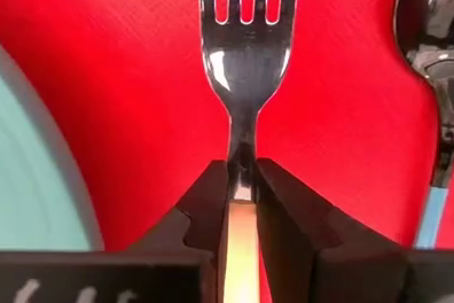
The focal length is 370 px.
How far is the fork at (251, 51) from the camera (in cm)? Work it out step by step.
Physical size ≈ 2.4 cm
Opposite edges: (202, 51), (289, 51)
Size in pixels = 289 - 202 = 87 px
Depth = focal length · physical size / size in pixels = 370 · 2.4 / 87 = 10.2 cm
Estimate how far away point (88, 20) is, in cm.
12.3
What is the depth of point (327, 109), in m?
0.115
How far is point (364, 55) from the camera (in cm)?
10.8
